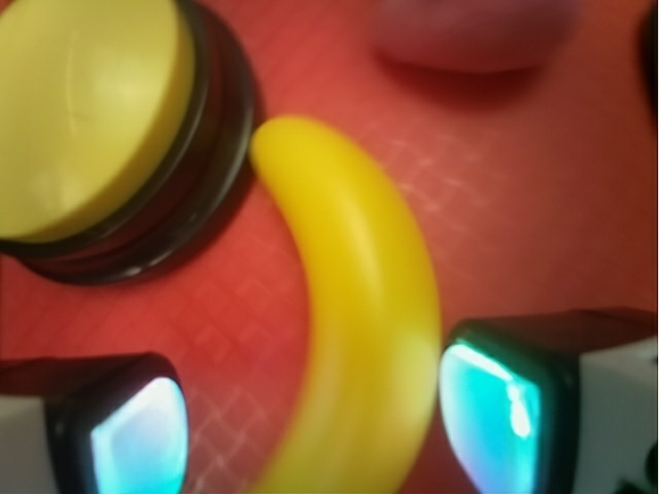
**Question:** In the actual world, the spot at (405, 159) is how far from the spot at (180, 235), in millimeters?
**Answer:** 64 mm

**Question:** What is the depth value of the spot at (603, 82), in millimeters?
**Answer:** 89 mm

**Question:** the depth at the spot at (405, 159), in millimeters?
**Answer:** 94 mm

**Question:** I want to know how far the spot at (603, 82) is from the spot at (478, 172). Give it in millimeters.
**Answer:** 49 mm

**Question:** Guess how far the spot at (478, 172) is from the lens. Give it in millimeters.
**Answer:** 91 mm

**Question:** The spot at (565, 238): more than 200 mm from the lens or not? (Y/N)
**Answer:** N

